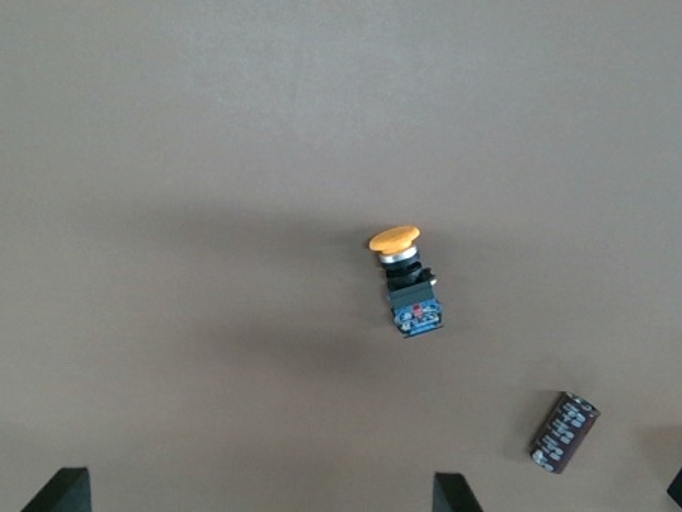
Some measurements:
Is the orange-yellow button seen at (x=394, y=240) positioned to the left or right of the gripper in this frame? Right
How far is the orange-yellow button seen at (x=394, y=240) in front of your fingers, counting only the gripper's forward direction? Approximately 10.8 inches
